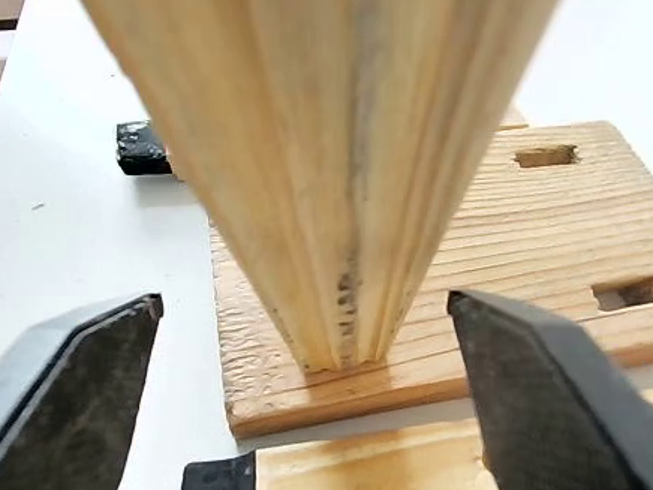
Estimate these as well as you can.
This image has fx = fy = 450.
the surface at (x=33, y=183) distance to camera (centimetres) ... 26.1
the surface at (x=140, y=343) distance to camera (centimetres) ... 8.9
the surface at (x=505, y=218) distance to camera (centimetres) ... 21.8
